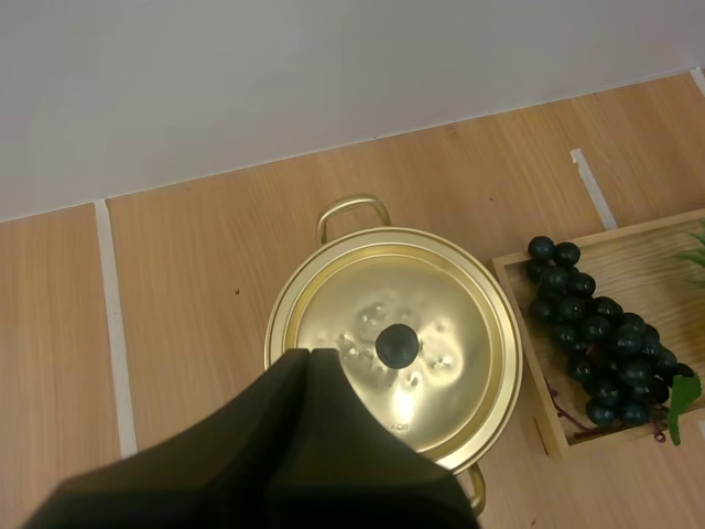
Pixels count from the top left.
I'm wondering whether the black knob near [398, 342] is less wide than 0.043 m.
Yep.

